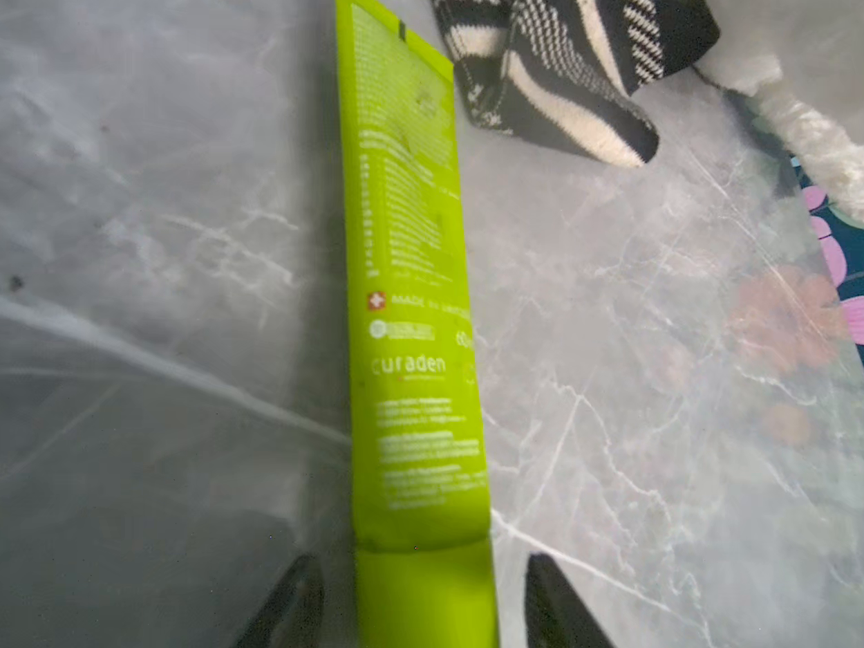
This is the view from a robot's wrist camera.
> If a portrait-mode effect kept the foreground crisp and blurred the background, which of the lime-green plastic toothpaste tube or the black-and-white striped sock at [565, 41] would end up blurrier?
the black-and-white striped sock
> If a cord tied at the lens exactly reached the black-and-white striped sock at [565, 41], would it be too short for the lime-green plastic toothpaste tube?
no
> Turning the picture a quarter turn clockwise, is the lime-green plastic toothpaste tube then above or below the black-and-white striped sock at [565, 41]?
above
> Which way should the wrist shift in the image, left or right, to go from hovering above the black-and-white striped sock at [565, 41] to hovering above the lime-green plastic toothpaste tube?
left
> If you crop this photo a little at a time from the bottom edge, which of the lime-green plastic toothpaste tube or the black-and-white striped sock at [565, 41] gets cut off first?
the lime-green plastic toothpaste tube
